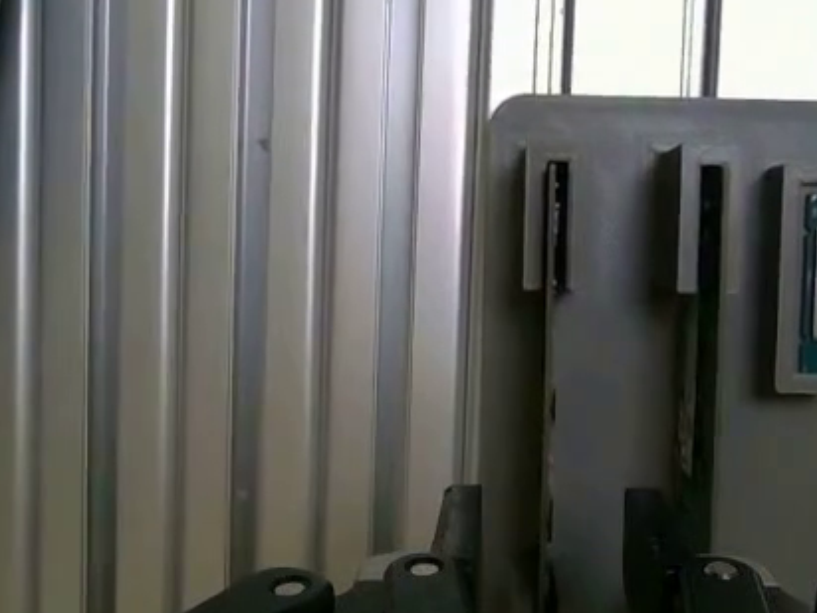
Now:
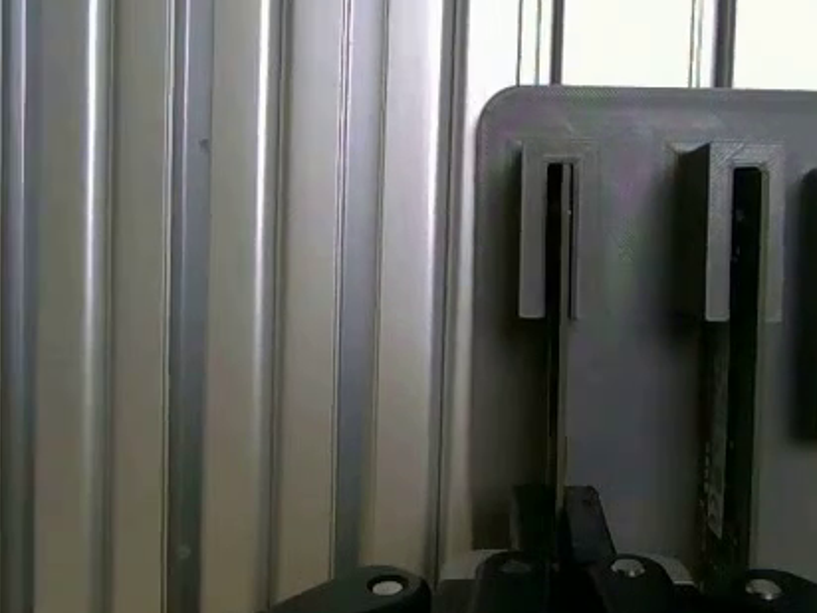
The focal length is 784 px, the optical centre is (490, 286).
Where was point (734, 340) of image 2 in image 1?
[701, 309]
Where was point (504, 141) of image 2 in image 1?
[511, 143]
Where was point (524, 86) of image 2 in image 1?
[529, 94]
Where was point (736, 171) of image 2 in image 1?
[703, 168]
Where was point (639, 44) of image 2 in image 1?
[633, 59]
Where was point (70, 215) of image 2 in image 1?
[152, 200]
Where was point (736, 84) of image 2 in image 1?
[715, 93]
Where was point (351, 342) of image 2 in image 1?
[388, 308]
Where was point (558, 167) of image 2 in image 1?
[563, 167]
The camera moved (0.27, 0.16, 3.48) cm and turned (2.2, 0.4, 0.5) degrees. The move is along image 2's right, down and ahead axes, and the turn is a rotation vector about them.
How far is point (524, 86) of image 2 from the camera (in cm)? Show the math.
In image 1: (529, 94)
Lens distortion: small
With the camera's turn undone = (529, 94) rotated by (-2.2, -0.4, -0.5) degrees = (522, 125)
Disparity in y = 125 - 86 = 39 px
Pixels from centre = 125 - 286 = -161 px
Depth = (focal length * move down - pixels from centre * move ahead) / disparity = (784 * 0.16 - (-161) * 3.48) / 39 = (125.44 - (-560.28)) / 39 = 685.72 / 39 = 17.6 cm
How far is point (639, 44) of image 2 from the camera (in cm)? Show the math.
In image 1: (633, 59)
Lens distortion: small
With the camera's turn undone = (633, 59) rotated by (-2.2, -0.4, -0.5) degrees = (624, 90)
Disparity in y = 90 - 44 = 46 px
Pixels from centre = 90 - 286 = -196 px
Depth = (focal length * move down - pixels from centre * move ahead) / disparity = (784 * 0.16 - (-196) * 3.48) / 46 = (125.44 - (-682.08)) / 46 = 807.52 / 46 = 17.6 cm
